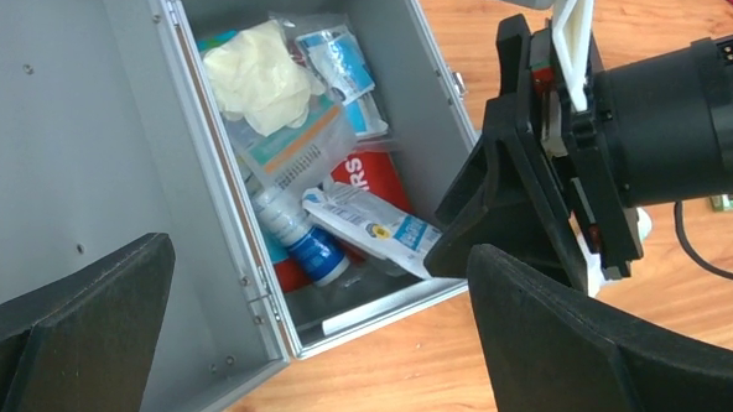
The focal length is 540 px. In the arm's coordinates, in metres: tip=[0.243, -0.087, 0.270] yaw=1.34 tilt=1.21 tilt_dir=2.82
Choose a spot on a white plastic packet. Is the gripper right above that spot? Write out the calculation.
White plastic packet: at (352, 213)
Spot straight below the gripper: (253, 301)
Error right in the picture ≈ 0.067 m
Error up in the picture ≈ 0.065 m
Picture right, in the arm's axes = (cos(yaw), sin(yaw)) = (cos(1.34), sin(1.34)) = (0.229, 0.973)
Picture up, in the arm's axes = (-sin(yaw), cos(yaw)) = (-0.973, 0.229)
Move = error right × picture right + error up × picture up = 0.067 × (0.229, 0.973) + 0.065 × (-0.973, 0.229) = (-0.048, 0.080) m
Target = tip + move = (0.243, -0.087) + (-0.048, 0.080) = (0.195, -0.007) m
Distance to move = √((-0.048)² + 0.080²) = 0.093 m
Lined up (within 0.02 m)? 0.093 ≥ 0.02, so no
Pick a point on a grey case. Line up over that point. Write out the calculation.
Grey case: at (31, 126)
Spot straight below the gripper: (253, 301)
Error right in the picture ≈ -0.107 m
Error up in the picture ≈ 0.063 m
Picture right, in the arm's axes = (cos(yaw), sin(yaw)) = (cos(1.34), sin(1.34)) = (0.229, 0.973)
Picture up, in the arm's axes = (-sin(yaw), cos(yaw)) = (-0.973, 0.229)
Move = error right × picture right + error up × picture up = -0.107 × (0.229, 0.973) + 0.063 × (-0.973, 0.229) = (-0.086, -0.090) m
Target = tip + move = (0.243, -0.087) + (-0.086, -0.090) = (0.157, -0.177) m
Distance to move = √((-0.086)² + (-0.090)²) = 0.124 m
Lined up before the move (within 0.02 m)? 0.124 ≥ 0.02, so no
